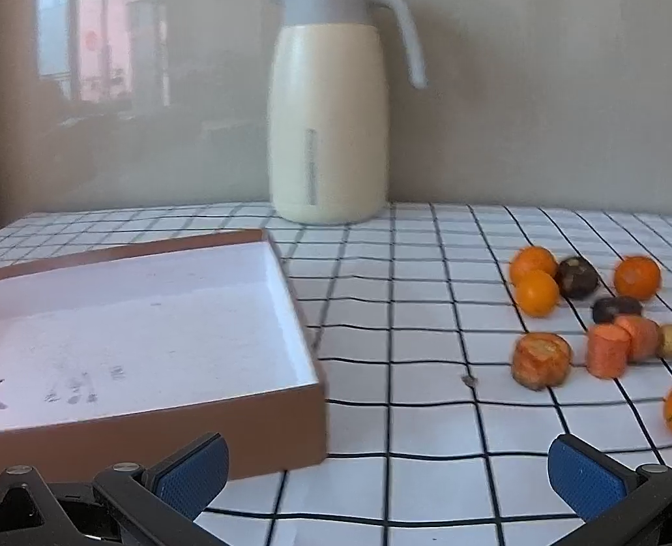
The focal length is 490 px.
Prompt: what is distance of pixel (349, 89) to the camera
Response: Pixel (349, 89) sits about 18.7 in away.

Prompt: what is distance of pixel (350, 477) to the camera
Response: Pixel (350, 477) sits about 8.1 in away.

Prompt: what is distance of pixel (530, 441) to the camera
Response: Pixel (530, 441) sits about 8.7 in away.

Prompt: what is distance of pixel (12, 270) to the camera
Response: Pixel (12, 270) sits about 13.5 in away.

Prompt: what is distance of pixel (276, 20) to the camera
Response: Pixel (276, 20) sits about 21.8 in away.

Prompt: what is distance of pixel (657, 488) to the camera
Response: Pixel (657, 488) sits about 2.8 in away.

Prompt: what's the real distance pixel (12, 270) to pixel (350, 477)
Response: Roughly 12.8 in in a straight line.

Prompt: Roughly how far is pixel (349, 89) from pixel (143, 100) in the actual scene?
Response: About 12.4 in.

